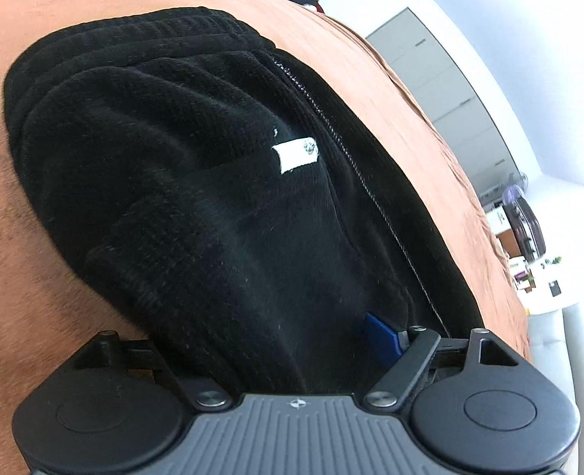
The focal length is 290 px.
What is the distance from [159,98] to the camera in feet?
0.302

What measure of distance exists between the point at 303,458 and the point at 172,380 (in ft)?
0.138

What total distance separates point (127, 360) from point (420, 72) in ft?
10.688

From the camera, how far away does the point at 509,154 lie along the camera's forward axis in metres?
2.421

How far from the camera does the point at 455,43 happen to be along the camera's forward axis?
211.3 cm

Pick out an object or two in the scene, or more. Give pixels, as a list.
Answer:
- white tag [296, 155]

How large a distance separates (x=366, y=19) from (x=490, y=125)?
68.43 inches

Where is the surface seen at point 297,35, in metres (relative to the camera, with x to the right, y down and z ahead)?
(0.008, -0.307, 0.361)

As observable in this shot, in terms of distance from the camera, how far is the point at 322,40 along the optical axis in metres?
0.440

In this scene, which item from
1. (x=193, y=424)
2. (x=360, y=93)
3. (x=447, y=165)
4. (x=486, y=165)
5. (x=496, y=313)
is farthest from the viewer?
(x=486, y=165)

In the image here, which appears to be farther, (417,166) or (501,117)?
(501,117)

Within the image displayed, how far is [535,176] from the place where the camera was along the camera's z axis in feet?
7.751

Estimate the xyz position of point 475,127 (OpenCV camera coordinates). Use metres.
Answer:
(1.967, -1.186, 2.482)

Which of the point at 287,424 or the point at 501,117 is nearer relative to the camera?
the point at 287,424

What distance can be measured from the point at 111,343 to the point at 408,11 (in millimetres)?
3357

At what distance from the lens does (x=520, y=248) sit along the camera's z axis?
5.546ft

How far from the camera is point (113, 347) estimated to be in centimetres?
7.5

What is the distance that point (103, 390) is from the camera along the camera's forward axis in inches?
2.12
